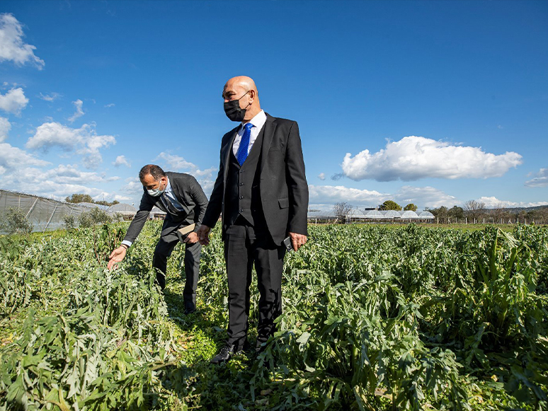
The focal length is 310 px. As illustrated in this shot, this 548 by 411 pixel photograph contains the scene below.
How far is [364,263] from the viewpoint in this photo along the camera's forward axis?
406cm

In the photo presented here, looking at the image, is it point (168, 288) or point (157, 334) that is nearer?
point (157, 334)

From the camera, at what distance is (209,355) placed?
2.87 m

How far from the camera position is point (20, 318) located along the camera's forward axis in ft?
11.7

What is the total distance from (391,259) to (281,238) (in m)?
2.57

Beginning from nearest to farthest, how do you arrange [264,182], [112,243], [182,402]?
[182,402]
[264,182]
[112,243]

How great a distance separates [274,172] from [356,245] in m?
4.49

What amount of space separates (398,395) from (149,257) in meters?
5.72

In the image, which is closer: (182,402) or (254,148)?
(182,402)

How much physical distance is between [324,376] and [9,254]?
4840mm

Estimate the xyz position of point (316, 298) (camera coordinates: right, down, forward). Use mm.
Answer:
(449, 972, 3244)

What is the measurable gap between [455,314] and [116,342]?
9.70 ft

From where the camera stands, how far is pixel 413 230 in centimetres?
1248

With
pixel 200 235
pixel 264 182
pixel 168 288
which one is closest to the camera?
pixel 264 182

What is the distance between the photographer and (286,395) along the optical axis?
76.9 inches

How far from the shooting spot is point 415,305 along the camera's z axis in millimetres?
1907

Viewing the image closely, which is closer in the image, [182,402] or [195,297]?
[182,402]

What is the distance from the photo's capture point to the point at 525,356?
2.34 m

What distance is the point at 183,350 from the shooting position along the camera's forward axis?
2939mm

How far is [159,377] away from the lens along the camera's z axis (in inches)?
89.5

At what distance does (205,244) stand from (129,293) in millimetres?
765

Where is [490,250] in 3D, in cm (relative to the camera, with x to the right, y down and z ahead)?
(208, 43, 297)

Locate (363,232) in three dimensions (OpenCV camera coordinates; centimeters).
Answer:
(339, 102, 1170)
